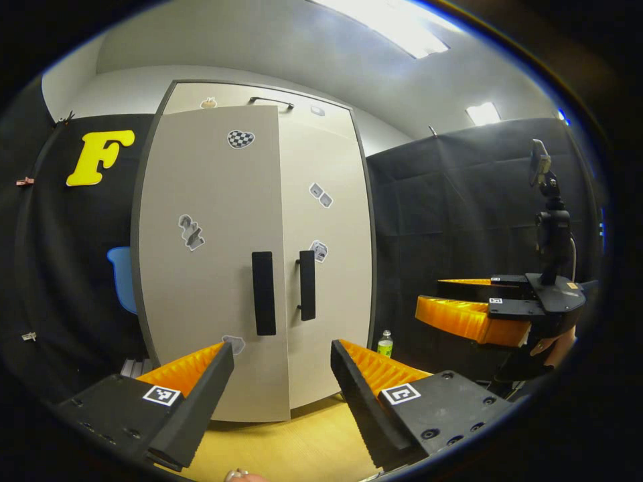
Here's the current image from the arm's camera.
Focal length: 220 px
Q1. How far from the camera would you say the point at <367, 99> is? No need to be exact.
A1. 180 centimetres

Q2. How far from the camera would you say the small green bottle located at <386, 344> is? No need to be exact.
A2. 79 centimetres

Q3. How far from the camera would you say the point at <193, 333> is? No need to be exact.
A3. 23 centimetres

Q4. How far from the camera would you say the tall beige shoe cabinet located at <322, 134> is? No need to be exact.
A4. 50 centimetres

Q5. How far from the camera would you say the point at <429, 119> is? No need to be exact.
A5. 197 centimetres

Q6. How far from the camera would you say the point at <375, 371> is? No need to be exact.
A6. 9 centimetres

